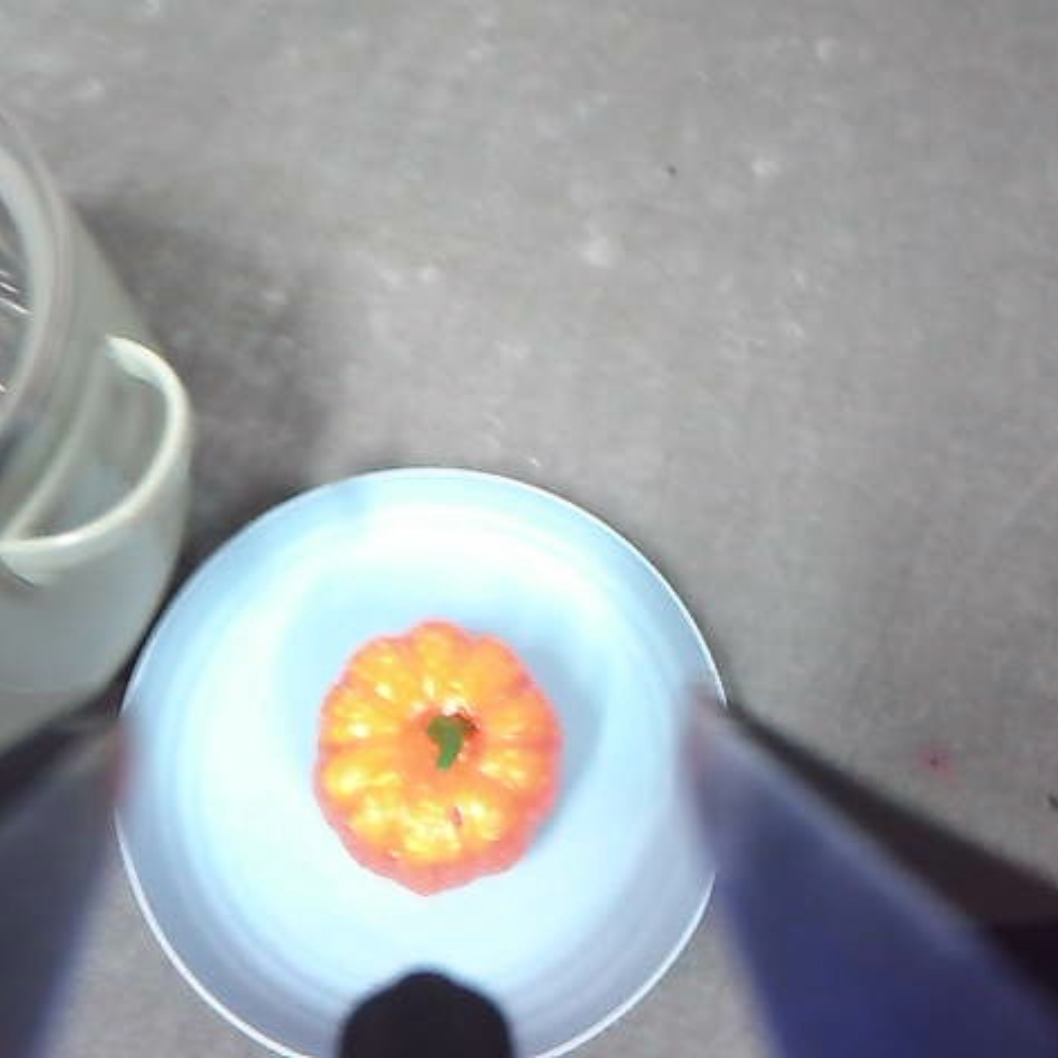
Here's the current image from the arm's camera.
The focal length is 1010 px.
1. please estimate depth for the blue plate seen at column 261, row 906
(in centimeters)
32.7 centimeters
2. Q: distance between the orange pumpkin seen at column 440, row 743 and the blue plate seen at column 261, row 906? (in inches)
3.6 inches
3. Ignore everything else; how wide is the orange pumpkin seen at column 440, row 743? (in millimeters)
73 millimeters
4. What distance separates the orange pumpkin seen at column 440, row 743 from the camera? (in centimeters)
29.0 centimeters
